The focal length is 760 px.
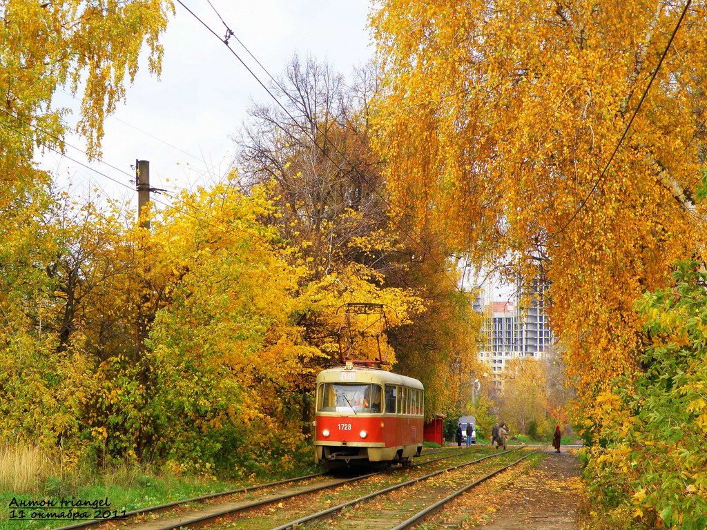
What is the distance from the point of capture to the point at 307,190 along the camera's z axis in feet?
98.5

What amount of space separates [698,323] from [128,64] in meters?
14.8

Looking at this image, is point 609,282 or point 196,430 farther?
point 196,430

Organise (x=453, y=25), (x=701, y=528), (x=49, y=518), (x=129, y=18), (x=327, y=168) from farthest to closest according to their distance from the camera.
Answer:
1. (x=327, y=168)
2. (x=129, y=18)
3. (x=453, y=25)
4. (x=49, y=518)
5. (x=701, y=528)

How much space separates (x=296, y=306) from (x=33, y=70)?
933 centimetres

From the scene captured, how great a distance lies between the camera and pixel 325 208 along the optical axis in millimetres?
30984

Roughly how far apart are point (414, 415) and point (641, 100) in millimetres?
16676

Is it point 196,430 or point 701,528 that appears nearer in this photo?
point 701,528

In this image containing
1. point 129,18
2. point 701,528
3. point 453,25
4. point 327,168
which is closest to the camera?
point 701,528

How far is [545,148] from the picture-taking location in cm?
1157

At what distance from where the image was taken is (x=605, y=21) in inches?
485

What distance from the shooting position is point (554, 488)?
20281mm

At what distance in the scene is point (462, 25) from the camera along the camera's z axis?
1328 centimetres

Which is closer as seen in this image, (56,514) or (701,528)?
(701,528)

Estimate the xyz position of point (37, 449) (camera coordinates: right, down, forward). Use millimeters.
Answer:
(-5641, 3298, 13602)

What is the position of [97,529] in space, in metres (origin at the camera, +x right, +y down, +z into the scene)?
(-3.52, 3.65, 10.49)

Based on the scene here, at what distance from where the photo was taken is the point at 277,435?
2239 centimetres

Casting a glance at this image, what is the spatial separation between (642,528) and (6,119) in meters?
14.0

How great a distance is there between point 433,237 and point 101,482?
21.1 metres

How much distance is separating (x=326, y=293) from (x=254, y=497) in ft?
30.0

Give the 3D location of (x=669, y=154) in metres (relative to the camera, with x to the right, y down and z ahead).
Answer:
(5.13, -1.79, 12.36)

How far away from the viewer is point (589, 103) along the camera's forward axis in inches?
457

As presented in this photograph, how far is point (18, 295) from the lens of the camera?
51.3ft
